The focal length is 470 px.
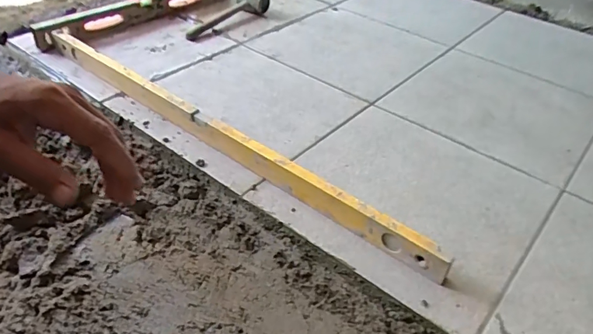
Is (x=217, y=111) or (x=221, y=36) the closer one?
(x=217, y=111)

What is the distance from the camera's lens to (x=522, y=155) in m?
0.92

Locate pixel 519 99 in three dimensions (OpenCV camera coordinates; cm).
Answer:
(51.8, -15.7, 108.6)

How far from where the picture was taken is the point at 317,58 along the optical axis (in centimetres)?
116.4

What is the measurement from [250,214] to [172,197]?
5.54 inches

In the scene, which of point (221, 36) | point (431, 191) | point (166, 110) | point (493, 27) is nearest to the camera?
point (431, 191)

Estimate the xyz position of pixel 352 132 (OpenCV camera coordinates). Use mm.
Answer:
(111, -68, 930)

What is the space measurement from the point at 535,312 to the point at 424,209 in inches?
8.83

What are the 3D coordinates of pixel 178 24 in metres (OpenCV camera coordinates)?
(-0.316, -0.383, 1.253)

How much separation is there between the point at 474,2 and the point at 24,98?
175.3cm

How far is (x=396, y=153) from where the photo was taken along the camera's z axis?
2.936 feet

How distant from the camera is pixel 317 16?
140.7cm

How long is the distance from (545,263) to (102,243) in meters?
0.66

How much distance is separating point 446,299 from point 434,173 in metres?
0.28

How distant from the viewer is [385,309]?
25.19 inches

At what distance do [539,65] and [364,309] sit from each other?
900 mm

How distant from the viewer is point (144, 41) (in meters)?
1.17

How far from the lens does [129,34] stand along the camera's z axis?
3.939 feet

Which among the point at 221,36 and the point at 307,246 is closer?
the point at 307,246

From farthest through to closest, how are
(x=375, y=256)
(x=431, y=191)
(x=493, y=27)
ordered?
(x=493, y=27) > (x=431, y=191) > (x=375, y=256)

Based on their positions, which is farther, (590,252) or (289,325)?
(590,252)

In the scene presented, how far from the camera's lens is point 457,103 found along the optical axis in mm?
1037

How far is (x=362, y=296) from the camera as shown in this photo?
2.148 ft
